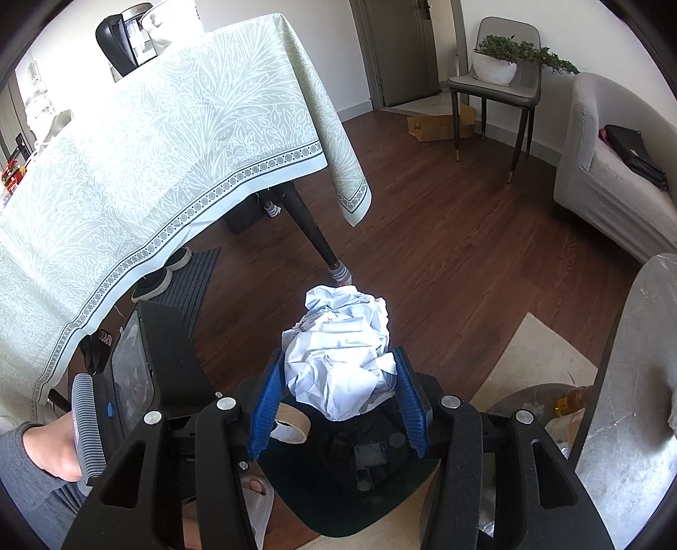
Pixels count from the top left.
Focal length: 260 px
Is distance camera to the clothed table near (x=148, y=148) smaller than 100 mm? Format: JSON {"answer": false}
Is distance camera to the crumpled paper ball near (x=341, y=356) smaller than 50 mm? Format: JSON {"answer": false}
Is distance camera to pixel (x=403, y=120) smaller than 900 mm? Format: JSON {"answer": false}
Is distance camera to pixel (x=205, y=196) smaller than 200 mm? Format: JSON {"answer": false}
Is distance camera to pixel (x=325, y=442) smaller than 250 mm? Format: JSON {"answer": false}
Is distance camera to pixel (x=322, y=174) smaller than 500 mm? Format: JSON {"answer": false}
